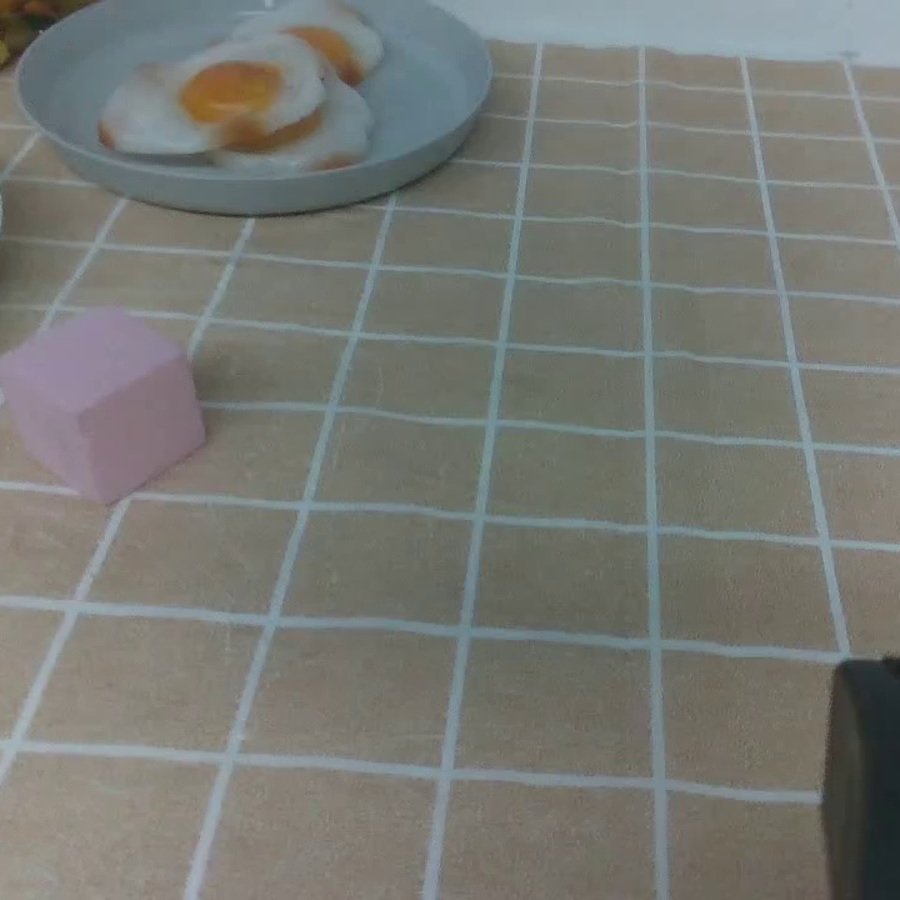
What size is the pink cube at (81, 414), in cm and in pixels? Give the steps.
Real size ≈ 5.1 cm
Endpoints: (24, 443), (187, 361)
Size in the image = √((187 − 24)² + (443 − 361)²) = 182 px
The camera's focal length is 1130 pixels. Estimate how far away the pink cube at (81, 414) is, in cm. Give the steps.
Depth = focal length × real size / size in the image = 1130 × 5.1 / 182 = 31.7 cm
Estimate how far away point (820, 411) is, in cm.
35.1
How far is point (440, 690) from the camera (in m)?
0.269
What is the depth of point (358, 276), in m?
0.393
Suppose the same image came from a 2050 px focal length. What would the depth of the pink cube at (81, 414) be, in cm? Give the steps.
Depth = focal length × real size / size in the image = 2050 × 5.1 / 182 = 57.4 cm
